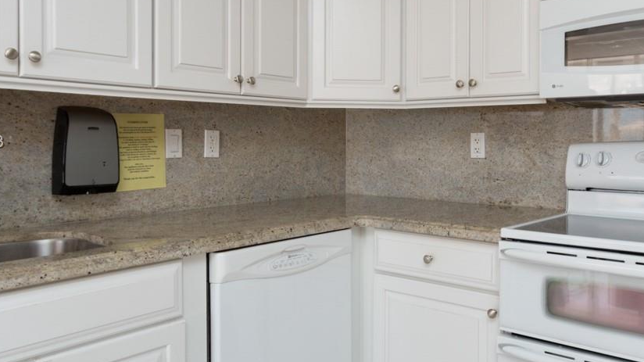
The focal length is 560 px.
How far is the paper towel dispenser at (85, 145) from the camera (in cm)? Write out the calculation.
Opposite edges: (84, 106), (84, 194)
True size ≈ 29.2 cm
Size in pixels = 194 − 106 = 88 px
Distance = focal length × true size / size in pixels = 560 × 29.2 / 88 = 185.8 cm
